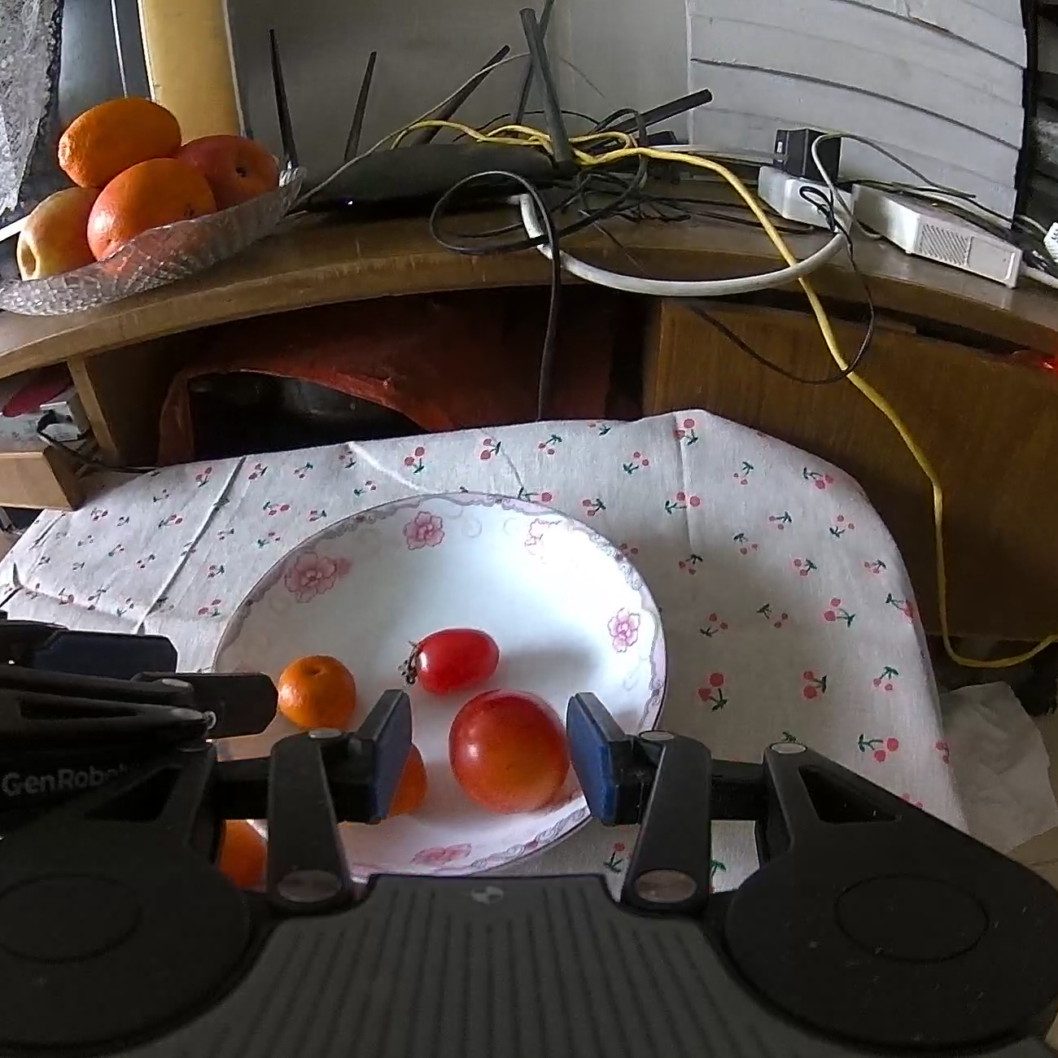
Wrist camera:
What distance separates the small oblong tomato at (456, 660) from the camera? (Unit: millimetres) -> 234mm.
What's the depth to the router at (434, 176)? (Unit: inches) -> 14.5in.
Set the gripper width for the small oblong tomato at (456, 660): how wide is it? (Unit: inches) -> 1.4in.
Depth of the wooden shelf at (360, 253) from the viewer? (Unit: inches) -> 11.9in.
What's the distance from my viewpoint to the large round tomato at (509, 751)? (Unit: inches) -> 7.3in.
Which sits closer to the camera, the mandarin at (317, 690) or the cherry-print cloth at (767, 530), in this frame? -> The mandarin.
